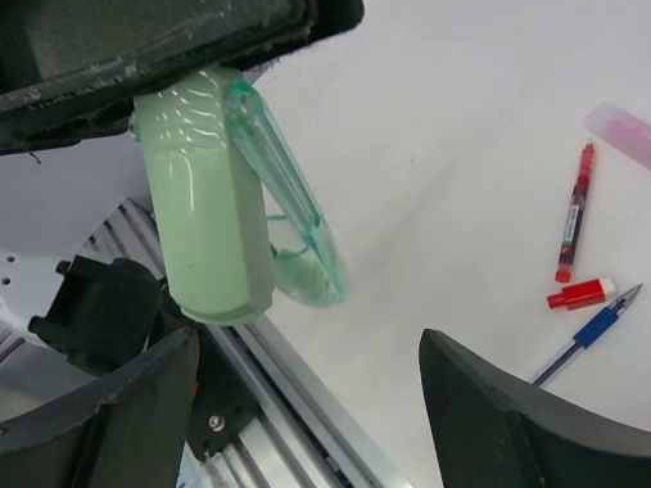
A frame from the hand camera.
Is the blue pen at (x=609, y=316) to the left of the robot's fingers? No
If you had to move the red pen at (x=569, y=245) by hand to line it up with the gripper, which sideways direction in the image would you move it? Left
